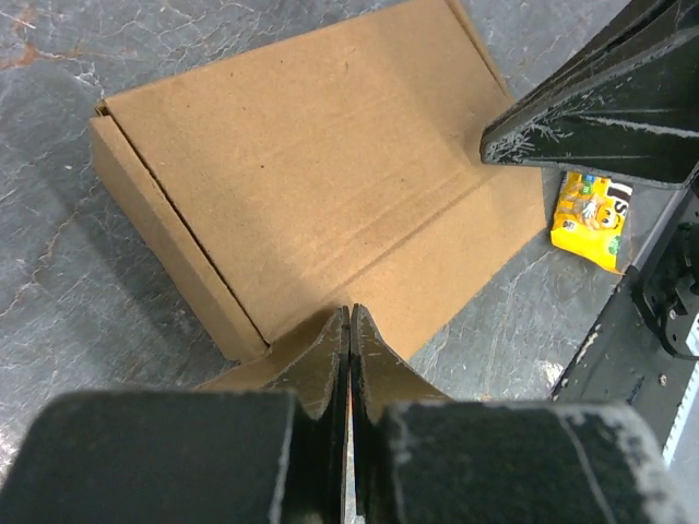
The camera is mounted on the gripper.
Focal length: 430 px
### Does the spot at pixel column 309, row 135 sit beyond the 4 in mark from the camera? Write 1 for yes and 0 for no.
1

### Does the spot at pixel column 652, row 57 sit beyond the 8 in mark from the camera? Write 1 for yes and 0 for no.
0

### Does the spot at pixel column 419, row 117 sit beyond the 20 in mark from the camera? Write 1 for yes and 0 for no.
0

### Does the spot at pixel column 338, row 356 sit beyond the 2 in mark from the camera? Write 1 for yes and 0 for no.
1

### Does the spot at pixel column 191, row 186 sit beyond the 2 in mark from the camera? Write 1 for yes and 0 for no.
1

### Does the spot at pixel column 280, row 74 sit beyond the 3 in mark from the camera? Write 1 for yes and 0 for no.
1

